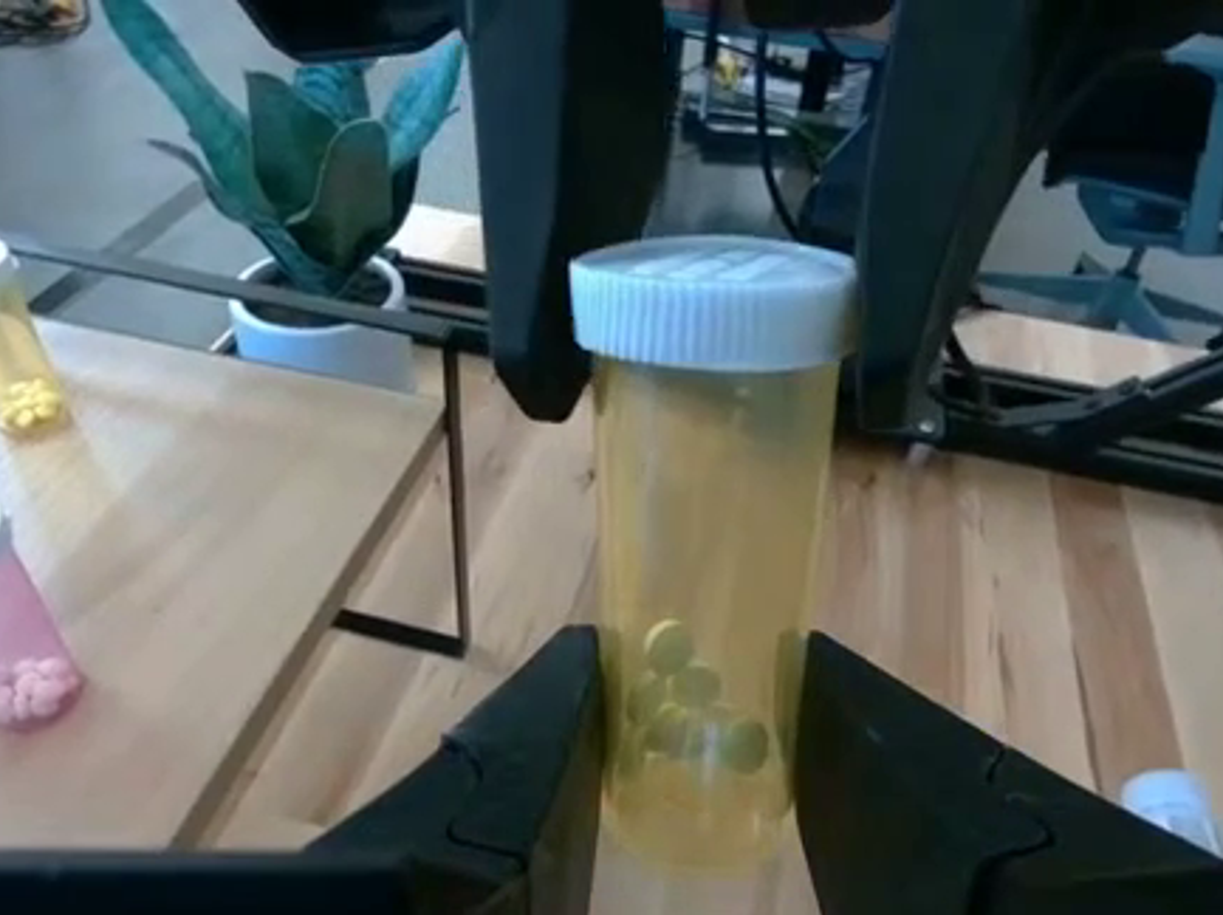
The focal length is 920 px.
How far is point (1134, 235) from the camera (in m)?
1.876
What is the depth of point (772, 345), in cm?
8.0
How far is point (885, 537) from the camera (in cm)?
51.8
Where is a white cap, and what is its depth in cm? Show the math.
Position in the image: (690, 300)
Endpoints: (571, 303), (854, 303)
Span in pixels = 854 - 571 = 283 px
True span: about 2.6 cm
Distance = focal length * true span / span in pixels = 920 * 2.6 / 283 = 8.5 cm
